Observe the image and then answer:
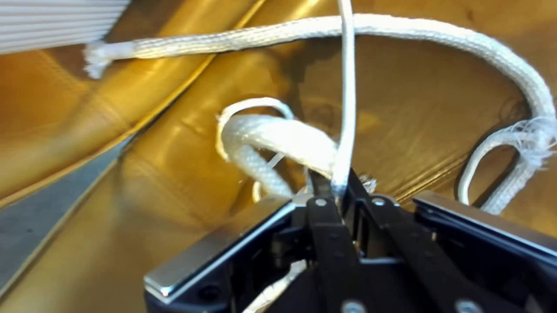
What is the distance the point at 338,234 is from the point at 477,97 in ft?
0.722

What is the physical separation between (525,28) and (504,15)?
19 millimetres

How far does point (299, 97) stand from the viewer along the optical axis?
26.6 cm

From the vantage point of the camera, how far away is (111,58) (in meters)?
0.245

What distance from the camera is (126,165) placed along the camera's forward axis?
262mm

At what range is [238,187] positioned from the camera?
0.296 m

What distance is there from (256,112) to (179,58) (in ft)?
0.246

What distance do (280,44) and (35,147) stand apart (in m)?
0.184

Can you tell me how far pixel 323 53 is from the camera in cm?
25.1

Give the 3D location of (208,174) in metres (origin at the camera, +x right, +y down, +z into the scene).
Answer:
(-0.063, 0.016, 0.288)

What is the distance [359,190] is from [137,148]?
20.1 centimetres

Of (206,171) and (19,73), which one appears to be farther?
(206,171)

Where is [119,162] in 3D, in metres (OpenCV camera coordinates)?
(-0.128, 0.005, 0.260)

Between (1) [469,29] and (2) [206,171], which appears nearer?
(1) [469,29]

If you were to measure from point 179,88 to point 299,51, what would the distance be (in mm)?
103

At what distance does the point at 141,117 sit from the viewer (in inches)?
10.31

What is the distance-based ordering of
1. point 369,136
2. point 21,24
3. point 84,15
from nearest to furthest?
point 21,24 < point 84,15 < point 369,136

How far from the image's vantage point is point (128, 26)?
0.246m

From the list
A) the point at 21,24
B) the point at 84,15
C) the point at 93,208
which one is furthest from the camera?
the point at 93,208

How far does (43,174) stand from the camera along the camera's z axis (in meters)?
0.210

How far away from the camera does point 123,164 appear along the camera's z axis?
26.1cm

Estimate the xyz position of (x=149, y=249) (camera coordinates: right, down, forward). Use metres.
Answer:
(-0.100, 0.072, 0.249)
